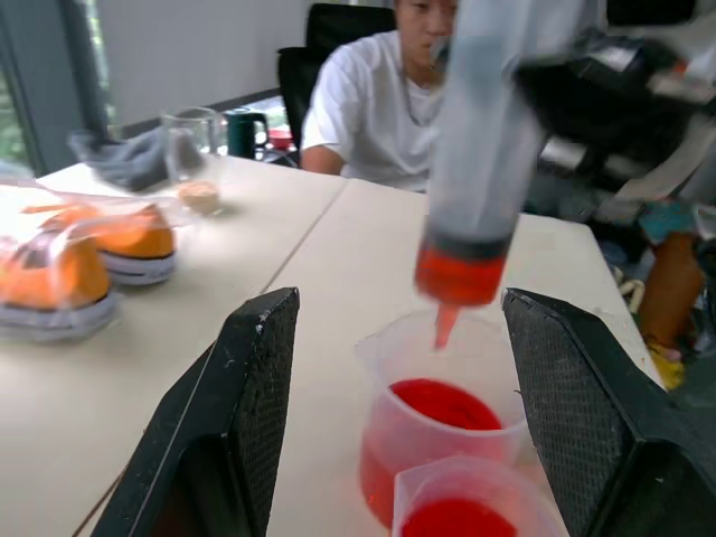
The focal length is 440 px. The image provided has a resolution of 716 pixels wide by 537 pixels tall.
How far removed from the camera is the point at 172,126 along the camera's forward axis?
1.676 feet

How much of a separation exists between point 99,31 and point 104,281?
0.78m

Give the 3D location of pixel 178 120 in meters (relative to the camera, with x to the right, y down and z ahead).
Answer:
(-0.208, -0.175, 0.508)

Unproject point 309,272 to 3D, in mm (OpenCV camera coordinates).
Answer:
(-54, 1, 484)

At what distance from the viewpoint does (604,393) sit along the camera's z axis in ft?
0.20

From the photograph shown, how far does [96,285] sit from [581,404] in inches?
14.98

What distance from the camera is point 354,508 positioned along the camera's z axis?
0.27m

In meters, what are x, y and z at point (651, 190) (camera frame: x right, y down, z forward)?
(0.135, -0.037, 0.201)

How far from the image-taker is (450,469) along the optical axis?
0.21 meters

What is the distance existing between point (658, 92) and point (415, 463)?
194mm

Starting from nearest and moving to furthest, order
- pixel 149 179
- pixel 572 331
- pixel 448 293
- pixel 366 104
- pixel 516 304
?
pixel 572 331, pixel 516 304, pixel 448 293, pixel 149 179, pixel 366 104

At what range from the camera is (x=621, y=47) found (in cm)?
17.5

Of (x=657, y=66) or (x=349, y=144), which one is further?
(x=349, y=144)

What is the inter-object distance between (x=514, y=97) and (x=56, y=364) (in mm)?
366

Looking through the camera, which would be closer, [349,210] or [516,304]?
[516,304]

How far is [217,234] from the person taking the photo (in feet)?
1.74

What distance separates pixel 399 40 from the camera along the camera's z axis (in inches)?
36.35

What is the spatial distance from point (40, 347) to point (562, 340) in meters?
0.40

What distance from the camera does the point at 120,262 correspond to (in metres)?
0.40

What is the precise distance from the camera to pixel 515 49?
0.464ft

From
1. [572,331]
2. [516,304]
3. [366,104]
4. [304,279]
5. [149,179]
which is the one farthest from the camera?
[366,104]

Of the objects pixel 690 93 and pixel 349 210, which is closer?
pixel 690 93

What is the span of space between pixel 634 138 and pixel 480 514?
0.18m
